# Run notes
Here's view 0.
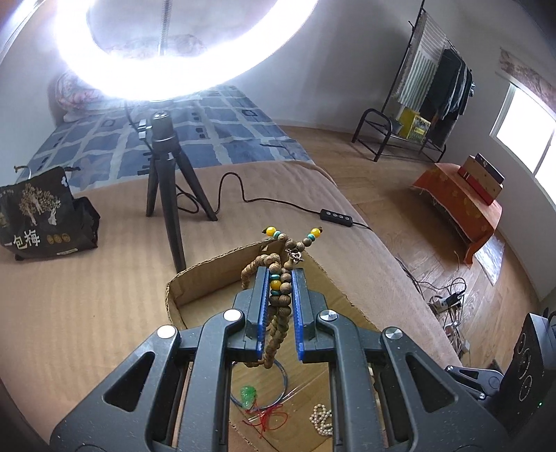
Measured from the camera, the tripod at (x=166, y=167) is 21.2 cm away.
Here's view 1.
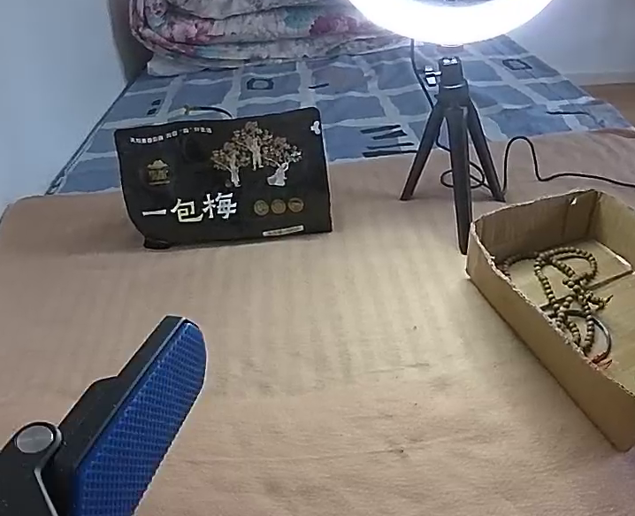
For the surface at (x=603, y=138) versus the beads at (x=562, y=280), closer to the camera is the beads at (x=562, y=280).
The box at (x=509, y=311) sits 44.9 cm from the camera.
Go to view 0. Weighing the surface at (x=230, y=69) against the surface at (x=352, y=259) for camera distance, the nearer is the surface at (x=230, y=69).
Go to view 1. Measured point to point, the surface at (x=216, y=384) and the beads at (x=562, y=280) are 33.3 cm apart.
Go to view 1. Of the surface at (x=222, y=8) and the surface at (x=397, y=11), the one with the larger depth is the surface at (x=222, y=8).
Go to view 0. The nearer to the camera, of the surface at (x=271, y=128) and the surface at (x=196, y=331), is the surface at (x=196, y=331).
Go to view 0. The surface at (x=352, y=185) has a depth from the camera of 122.1 cm.
